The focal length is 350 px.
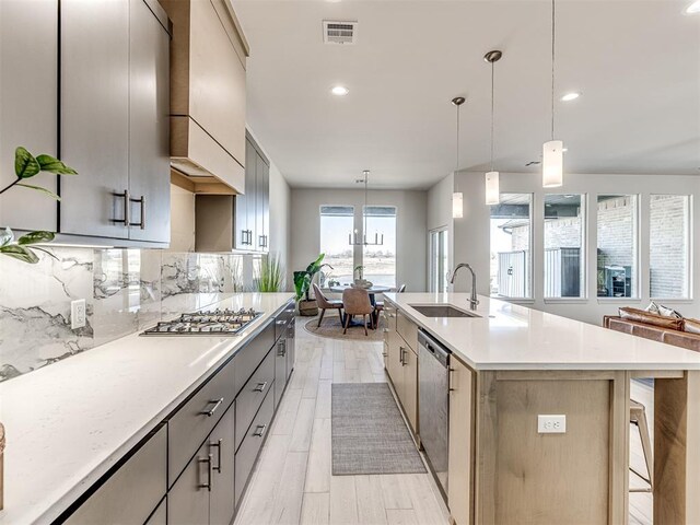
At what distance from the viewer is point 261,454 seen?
235cm

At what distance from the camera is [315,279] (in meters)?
8.16

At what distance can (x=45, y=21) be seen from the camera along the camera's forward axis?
0.88 metres

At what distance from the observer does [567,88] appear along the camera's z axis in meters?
3.25

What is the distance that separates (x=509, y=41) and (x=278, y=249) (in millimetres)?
4895

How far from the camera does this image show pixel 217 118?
189 centimetres

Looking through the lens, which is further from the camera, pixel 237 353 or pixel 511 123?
pixel 511 123

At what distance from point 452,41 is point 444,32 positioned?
0.44 ft

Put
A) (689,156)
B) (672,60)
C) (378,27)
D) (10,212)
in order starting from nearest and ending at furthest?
(10,212)
(378,27)
(672,60)
(689,156)

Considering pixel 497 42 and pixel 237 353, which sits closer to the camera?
pixel 237 353

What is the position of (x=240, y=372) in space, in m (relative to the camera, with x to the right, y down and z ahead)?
(-0.56, 0.56, 1.76)

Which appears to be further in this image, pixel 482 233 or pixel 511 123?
pixel 482 233

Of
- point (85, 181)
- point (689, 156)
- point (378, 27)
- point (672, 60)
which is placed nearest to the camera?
point (85, 181)

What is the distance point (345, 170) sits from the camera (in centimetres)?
637

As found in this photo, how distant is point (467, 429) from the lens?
1481 millimetres

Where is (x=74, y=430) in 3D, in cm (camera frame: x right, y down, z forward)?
(-69, 42, 87)

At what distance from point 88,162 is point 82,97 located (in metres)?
0.18

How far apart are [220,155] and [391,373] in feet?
8.69

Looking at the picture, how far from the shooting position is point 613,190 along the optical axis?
6.61 meters

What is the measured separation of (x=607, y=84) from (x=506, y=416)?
11.1 ft

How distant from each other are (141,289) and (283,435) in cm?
149

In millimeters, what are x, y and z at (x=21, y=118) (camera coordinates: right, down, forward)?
(-774, -339, 813)

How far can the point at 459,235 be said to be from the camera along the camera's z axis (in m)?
6.39
